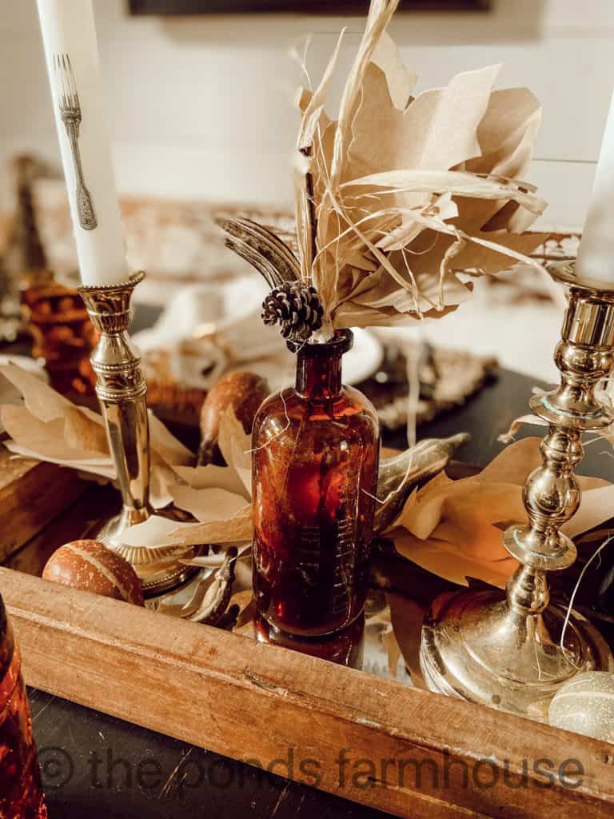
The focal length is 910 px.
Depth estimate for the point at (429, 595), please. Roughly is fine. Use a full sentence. The point at (429, 595) appears at a camera distance of 60 cm.
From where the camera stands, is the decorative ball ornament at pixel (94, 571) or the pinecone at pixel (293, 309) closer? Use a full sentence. Of the pinecone at pixel (293, 309) and the decorative ball ornament at pixel (94, 571), the one nearer the lens is the pinecone.
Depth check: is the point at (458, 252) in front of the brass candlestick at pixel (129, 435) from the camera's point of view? yes
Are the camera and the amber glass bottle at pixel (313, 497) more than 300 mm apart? yes
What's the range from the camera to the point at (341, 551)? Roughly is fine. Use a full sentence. The z-distance from the camera to the point at (341, 551) is 54 cm.
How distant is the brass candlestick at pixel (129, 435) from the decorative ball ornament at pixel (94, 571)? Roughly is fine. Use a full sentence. The distance separating the decorative ball ornament at pixel (94, 571) and the brass candlestick at pixel (129, 435) is roughly 10 cm.
